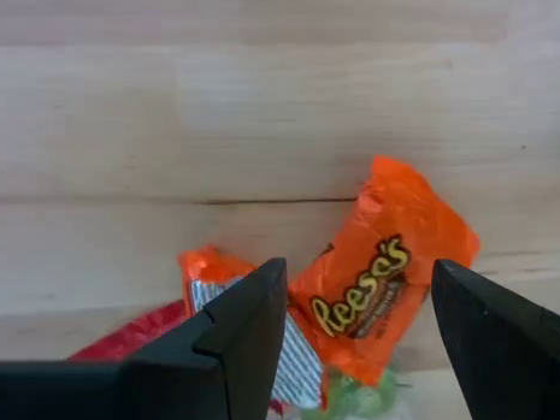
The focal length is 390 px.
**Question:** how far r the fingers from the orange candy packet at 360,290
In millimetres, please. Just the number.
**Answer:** 15

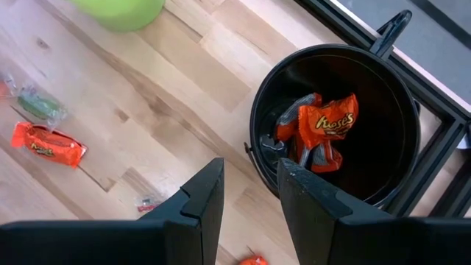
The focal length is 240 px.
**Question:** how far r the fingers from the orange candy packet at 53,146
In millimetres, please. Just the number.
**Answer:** 282

